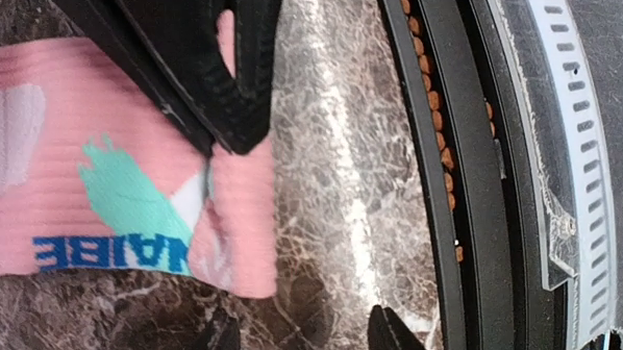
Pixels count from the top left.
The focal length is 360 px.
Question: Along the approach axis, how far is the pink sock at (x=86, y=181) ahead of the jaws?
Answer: Still 0.019 meters.

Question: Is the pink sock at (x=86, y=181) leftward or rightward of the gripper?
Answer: Should be left.

